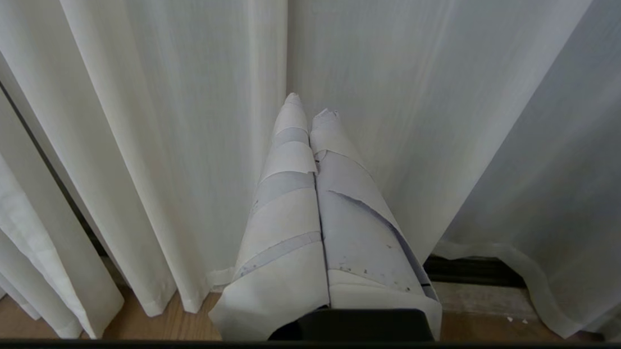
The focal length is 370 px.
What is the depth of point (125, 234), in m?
0.742
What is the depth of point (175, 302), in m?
0.975
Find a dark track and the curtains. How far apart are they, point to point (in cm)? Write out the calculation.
Dark track: at (473, 271), depth ≈ 99.3 cm
Curtains: at (170, 114), depth ≈ 62.9 cm
Difference across the image ≈ 81.6 cm
Depth difference = 99.3 - 62.9 = 36.4 cm
Distance = √(difference across the image² + depth difference²) = √(81.6² + 36.4²) = 89.4 cm
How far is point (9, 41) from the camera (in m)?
0.474
